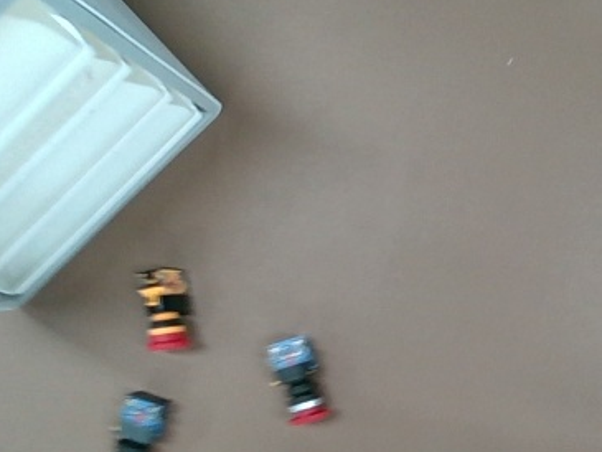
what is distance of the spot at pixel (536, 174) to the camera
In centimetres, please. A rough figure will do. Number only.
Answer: 57
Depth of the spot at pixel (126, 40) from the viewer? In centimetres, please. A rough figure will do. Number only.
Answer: 46
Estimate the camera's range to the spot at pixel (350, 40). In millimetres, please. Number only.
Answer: 615
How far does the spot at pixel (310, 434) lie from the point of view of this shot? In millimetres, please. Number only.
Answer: 597
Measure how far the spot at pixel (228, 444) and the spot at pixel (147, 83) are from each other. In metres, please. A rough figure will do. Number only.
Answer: 0.33
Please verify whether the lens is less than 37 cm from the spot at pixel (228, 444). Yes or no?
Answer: No.
